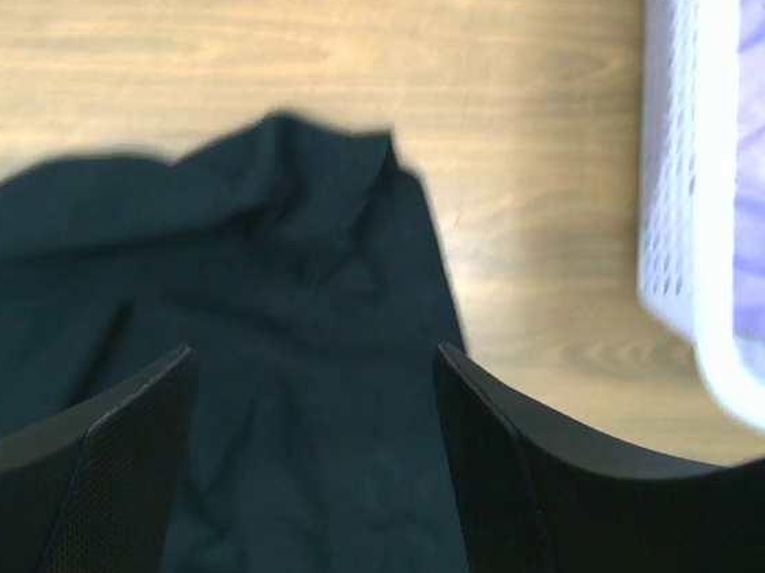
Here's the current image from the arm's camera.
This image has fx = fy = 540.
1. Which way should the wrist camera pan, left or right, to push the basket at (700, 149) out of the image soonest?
Left.
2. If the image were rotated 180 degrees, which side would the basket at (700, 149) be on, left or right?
Left.
